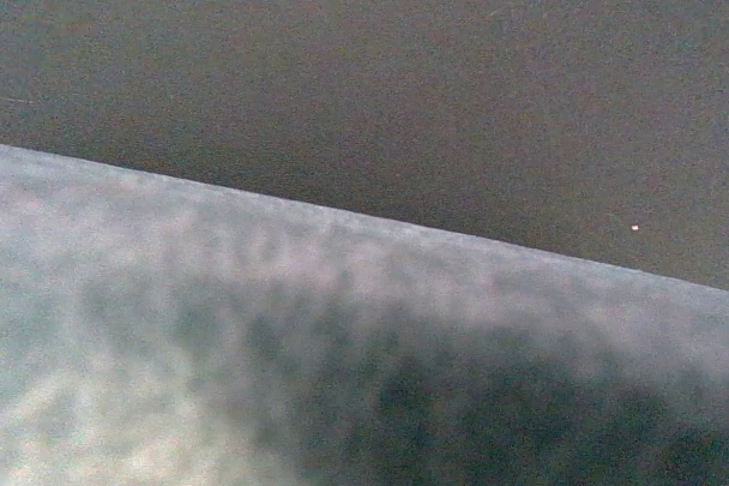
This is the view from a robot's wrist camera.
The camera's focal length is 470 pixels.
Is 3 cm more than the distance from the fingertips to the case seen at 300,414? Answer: no
